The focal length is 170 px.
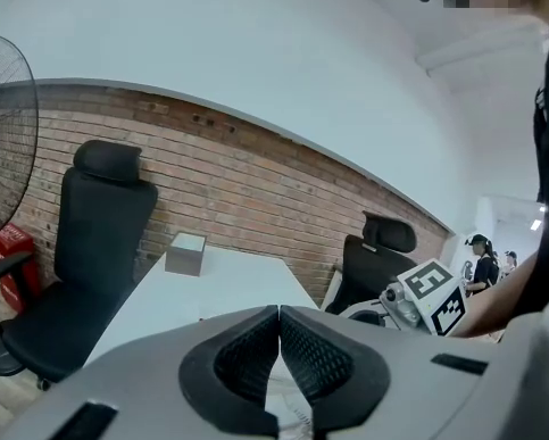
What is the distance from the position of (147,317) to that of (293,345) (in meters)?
0.43

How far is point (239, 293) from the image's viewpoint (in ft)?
1.83

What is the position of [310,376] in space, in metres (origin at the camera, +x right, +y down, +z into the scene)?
(0.018, 0.079, 0.067)

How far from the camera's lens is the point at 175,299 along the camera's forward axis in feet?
1.39

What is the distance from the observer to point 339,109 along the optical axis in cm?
84.5

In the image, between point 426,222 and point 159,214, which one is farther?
point 426,222

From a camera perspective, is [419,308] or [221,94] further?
[221,94]

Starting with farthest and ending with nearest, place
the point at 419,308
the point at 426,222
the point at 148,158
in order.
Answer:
the point at 426,222 → the point at 148,158 → the point at 419,308

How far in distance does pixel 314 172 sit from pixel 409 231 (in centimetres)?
61.7

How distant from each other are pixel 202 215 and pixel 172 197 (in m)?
0.19

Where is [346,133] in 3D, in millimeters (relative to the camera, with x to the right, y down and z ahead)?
(414, -501, 887)

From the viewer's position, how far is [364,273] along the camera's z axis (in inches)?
32.23

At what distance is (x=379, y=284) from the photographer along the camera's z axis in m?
0.72

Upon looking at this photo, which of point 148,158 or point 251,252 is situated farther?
point 251,252

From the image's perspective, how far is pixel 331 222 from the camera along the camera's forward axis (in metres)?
1.12

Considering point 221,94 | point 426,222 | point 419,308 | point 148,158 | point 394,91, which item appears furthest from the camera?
point 426,222

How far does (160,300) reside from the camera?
0.40m

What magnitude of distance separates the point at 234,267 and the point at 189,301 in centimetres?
30.9

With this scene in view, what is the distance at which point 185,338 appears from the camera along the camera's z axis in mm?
64

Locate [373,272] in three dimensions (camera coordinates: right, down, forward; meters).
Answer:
(0.486, 0.259, 0.758)

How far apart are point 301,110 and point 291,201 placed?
50.5 centimetres

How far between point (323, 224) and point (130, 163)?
1.10 metres

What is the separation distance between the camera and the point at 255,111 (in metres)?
0.72
